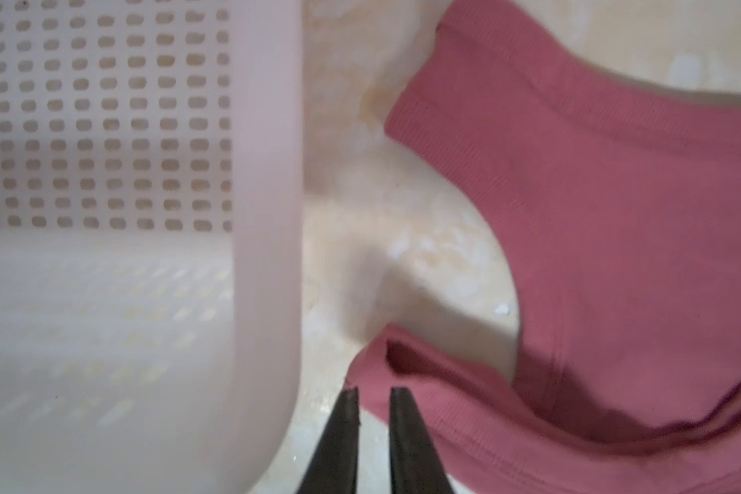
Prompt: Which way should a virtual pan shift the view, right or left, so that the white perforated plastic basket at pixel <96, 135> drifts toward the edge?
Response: right

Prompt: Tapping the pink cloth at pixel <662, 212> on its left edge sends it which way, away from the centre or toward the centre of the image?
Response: away from the centre

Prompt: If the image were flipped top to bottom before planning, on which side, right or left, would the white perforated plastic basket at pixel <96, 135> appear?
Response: left

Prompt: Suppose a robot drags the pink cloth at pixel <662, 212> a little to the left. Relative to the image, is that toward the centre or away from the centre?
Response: toward the centre

